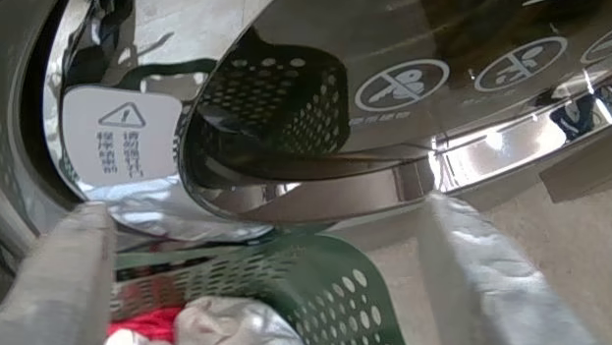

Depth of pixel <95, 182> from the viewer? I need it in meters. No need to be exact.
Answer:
Approx. 0.36 metres.
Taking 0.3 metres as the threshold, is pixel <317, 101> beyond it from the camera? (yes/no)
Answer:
Yes.
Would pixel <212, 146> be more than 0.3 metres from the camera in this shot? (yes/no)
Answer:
Yes.
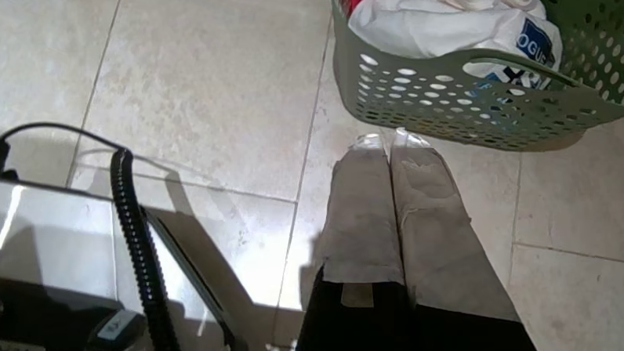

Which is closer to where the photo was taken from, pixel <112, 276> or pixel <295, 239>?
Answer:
Pixel <112, 276>.
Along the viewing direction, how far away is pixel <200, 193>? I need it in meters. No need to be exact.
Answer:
Approx. 0.77 metres.
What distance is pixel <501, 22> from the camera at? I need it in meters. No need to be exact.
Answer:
Approx. 0.65 metres.
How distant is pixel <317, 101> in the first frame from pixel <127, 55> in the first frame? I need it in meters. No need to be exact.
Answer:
Approx. 0.14 metres.
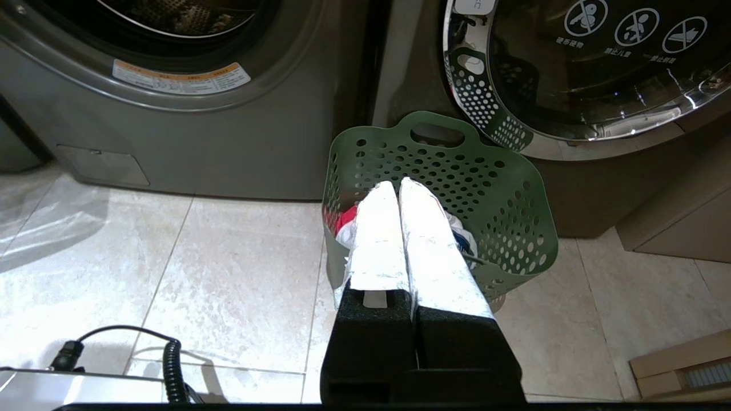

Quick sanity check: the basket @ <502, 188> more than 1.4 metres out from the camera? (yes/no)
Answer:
No.
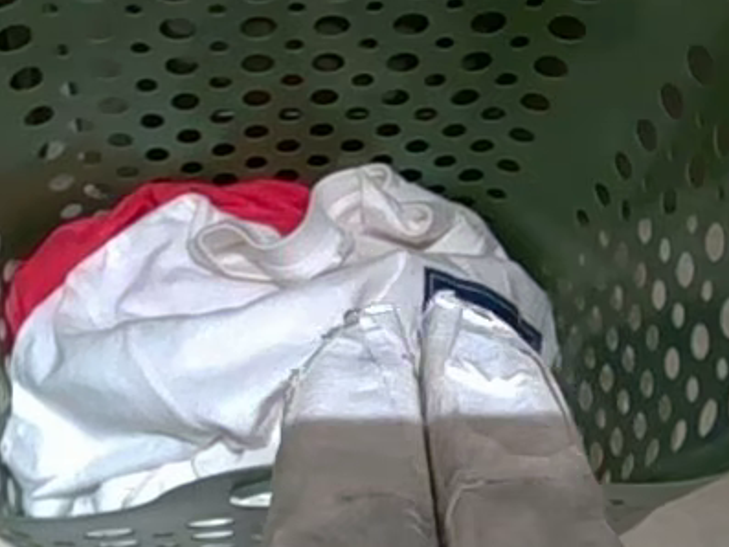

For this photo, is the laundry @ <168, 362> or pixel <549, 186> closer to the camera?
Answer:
The laundry @ <168, 362>.
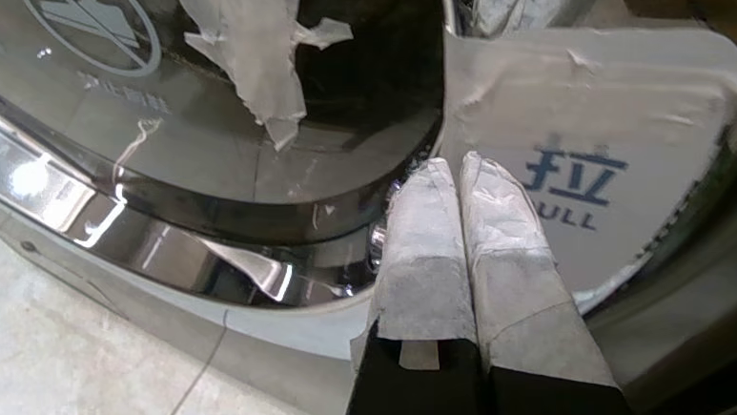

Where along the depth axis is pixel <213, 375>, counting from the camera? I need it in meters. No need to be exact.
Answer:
Approx. 0.72 metres.
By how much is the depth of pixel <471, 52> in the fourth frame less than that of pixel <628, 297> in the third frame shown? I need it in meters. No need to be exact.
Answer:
0.28 metres.
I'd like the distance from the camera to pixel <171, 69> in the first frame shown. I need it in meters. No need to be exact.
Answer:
Approx. 0.29 metres.
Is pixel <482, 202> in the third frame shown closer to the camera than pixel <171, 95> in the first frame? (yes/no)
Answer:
No.
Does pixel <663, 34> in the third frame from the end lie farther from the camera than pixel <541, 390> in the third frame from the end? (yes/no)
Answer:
No.
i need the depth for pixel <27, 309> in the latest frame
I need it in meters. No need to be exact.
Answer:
Approx. 0.76 metres.
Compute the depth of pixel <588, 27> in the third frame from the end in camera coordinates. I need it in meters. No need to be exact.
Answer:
Approx. 0.53 metres.
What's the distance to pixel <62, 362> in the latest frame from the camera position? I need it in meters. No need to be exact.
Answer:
Approx. 0.73 metres.
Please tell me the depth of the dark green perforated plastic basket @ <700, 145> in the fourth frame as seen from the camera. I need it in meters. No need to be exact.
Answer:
Approx. 0.59 metres.
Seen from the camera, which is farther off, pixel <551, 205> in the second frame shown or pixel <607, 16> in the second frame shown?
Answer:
Pixel <551, 205> in the second frame shown.
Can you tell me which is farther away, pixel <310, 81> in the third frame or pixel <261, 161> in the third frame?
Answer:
Pixel <261, 161> in the third frame.
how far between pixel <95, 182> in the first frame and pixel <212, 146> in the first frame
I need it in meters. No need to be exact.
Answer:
Approx. 0.07 metres.
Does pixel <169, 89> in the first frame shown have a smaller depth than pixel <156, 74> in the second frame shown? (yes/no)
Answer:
Yes.
